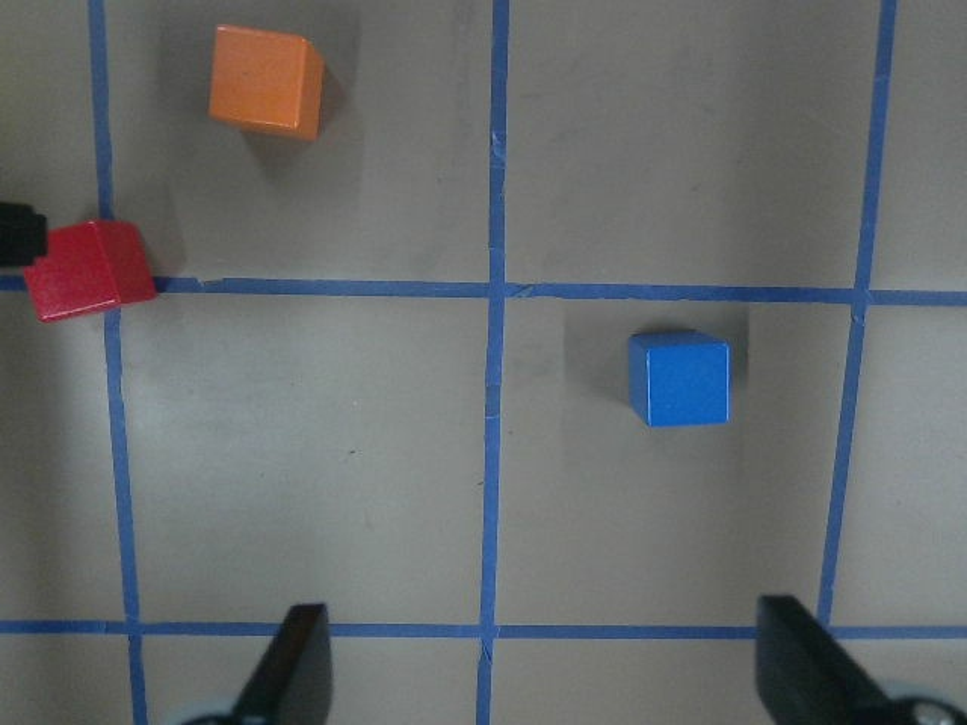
If sunlight bounced off a mirror at the red block near column 92, row 271 and landed on the blue block near column 676, row 369, which way in the frame would the reflected light travel, right or left?
Answer:
right
If the blue block near column 676, row 369 were pushed straight toward the red block near column 92, row 271, which way would it move from the camera's view, left or right?
Answer:
left
